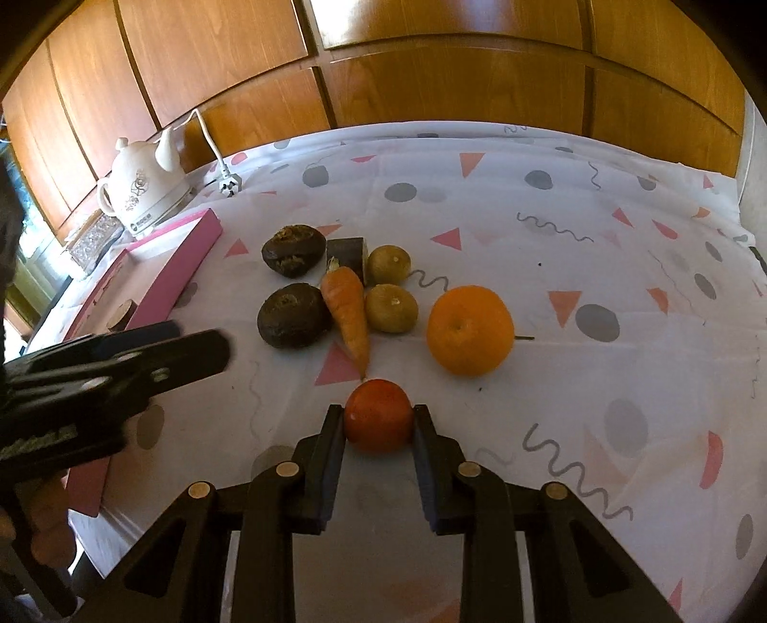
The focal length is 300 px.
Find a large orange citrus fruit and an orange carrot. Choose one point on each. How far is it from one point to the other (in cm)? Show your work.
Large orange citrus fruit: at (470, 328), depth ≈ 11.7 cm
Orange carrot: at (348, 314), depth ≈ 14.6 cm
Gap across the image ≈ 5.3 cm
Depth gap = 14.6 − 11.7 = 2.9 cm
Distance = √(gap across the image² + depth gap²) = √(5.3² + 2.9²) = 6.0 cm
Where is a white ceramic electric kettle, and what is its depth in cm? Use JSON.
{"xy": [144, 190], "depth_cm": 32.1}
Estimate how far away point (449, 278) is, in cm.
17.9
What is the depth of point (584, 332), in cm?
13.6
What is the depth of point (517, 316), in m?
0.15
